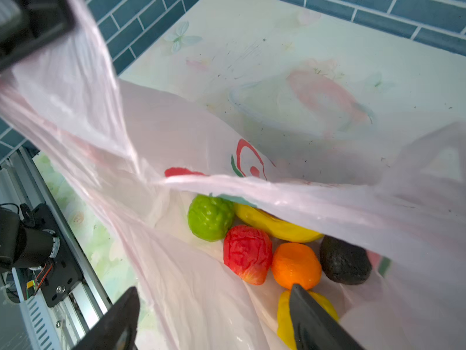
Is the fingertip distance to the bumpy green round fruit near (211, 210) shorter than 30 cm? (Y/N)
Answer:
Y
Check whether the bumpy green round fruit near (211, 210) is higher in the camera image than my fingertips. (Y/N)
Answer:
Y.
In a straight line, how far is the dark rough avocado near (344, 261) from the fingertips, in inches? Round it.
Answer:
Close to 9 in.
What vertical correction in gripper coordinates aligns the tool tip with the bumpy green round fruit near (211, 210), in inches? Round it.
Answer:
Go 3 in down.
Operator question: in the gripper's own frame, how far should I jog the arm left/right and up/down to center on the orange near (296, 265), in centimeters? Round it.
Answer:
It's 11 cm to the right and 11 cm down.
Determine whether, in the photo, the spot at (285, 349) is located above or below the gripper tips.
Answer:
In the photo, the spot at (285, 349) is below the gripper tips.
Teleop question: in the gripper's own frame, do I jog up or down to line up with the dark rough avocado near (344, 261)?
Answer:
Move down.
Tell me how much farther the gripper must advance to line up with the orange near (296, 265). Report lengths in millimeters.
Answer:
The orange near (296, 265) is 112 mm ahead.
